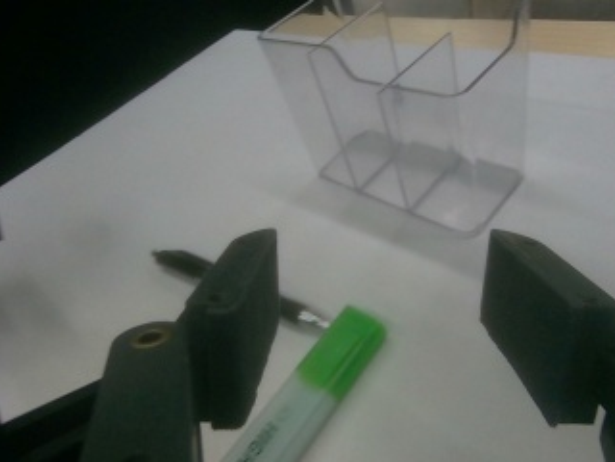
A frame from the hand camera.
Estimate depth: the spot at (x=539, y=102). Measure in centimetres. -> 27.3 cm
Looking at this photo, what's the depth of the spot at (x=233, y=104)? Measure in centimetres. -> 42.7 cm
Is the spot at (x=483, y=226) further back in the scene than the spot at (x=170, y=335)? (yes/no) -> yes
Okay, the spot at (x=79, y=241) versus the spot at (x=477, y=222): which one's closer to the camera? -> the spot at (x=477, y=222)
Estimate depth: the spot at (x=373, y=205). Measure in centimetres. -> 26.1 cm
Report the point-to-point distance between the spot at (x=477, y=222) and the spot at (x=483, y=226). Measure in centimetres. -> 0.9 cm
